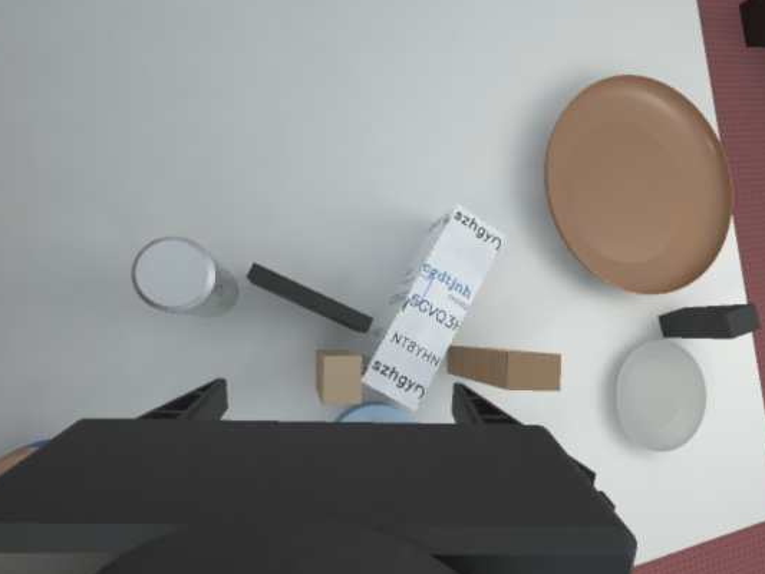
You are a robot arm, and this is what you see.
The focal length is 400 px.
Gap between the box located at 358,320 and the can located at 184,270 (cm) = 1.3
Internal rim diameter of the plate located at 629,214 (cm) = 27.5
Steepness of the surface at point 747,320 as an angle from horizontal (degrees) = 0
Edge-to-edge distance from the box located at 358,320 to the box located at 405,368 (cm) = 1.4
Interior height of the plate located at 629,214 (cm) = 3.0
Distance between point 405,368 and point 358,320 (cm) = 6.3
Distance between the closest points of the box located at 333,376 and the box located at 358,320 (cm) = 2.2
